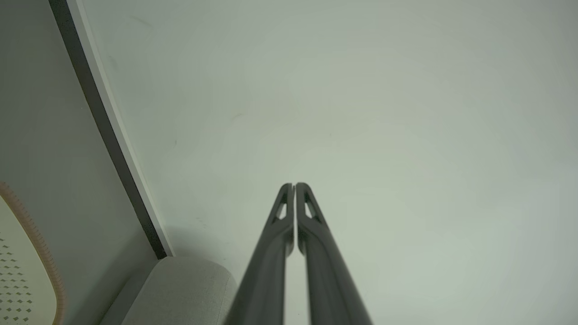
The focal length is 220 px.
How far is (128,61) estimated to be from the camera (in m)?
0.495

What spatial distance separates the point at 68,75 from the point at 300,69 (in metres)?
0.543

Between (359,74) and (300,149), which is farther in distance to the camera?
(300,149)

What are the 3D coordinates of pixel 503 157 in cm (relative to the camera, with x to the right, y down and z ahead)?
(60.9, -4.0, 59.8)

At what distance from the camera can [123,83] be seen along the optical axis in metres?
0.520

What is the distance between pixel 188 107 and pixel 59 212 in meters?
0.376

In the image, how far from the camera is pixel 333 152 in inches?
24.09

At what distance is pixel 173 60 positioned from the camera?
1.623 feet

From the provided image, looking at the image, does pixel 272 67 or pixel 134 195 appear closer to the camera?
pixel 272 67

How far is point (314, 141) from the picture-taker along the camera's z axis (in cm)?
59.5

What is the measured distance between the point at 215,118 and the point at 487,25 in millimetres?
657

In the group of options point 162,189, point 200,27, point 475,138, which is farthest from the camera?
point 162,189

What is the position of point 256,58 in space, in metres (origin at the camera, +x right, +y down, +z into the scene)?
(-0.073, -0.257, 0.493)

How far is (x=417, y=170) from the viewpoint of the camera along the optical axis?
63.3 centimetres

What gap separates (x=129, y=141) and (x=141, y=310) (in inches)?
17.54

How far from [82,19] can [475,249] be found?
1.340 metres

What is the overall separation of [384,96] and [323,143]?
18.9cm

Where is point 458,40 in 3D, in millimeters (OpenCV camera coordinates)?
(377, -291, 469)

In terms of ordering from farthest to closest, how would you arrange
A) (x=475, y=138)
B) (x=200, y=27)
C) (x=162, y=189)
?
1. (x=162, y=189)
2. (x=475, y=138)
3. (x=200, y=27)

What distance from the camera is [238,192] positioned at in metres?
0.679

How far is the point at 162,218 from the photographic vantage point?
73.7cm

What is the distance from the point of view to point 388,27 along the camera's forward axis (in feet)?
1.518

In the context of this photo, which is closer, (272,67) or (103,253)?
(272,67)
